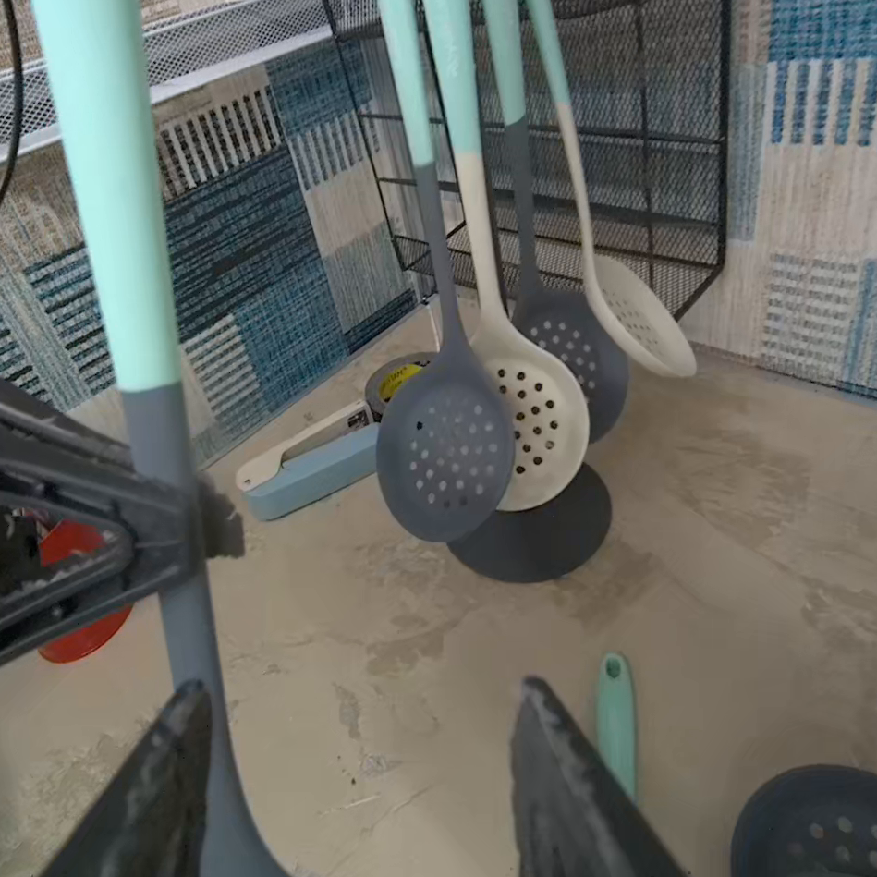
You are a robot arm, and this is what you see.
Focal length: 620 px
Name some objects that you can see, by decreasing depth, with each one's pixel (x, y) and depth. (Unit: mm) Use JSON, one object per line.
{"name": "yellow tape roll", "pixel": [383, 384], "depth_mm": 685}
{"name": "black utensil stand", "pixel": [552, 540], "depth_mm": 494}
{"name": "mint green utensil handle", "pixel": [615, 708], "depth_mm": 376}

